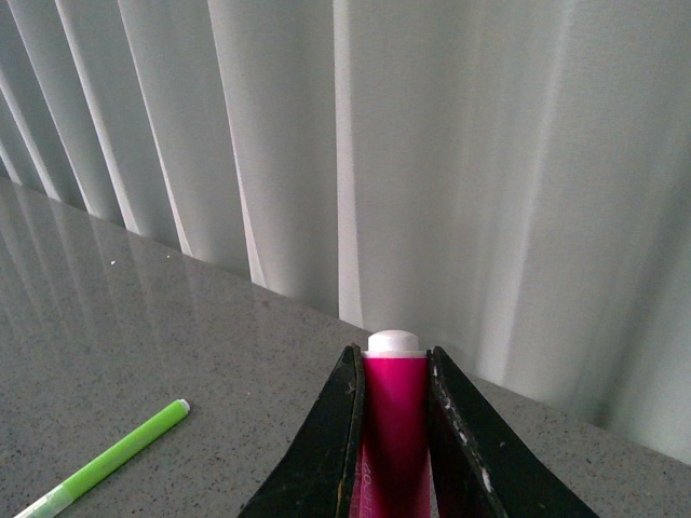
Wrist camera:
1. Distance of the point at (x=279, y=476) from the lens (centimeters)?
Roughly 6.2 cm.
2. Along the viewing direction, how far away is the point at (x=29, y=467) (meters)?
About 0.332 m from the camera.
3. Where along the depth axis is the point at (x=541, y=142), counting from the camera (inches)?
10.5 in from the camera.
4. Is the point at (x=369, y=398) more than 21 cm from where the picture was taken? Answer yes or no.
no
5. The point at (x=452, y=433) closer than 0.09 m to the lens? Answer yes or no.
yes
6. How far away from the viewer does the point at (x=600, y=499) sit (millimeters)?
About 291 mm.
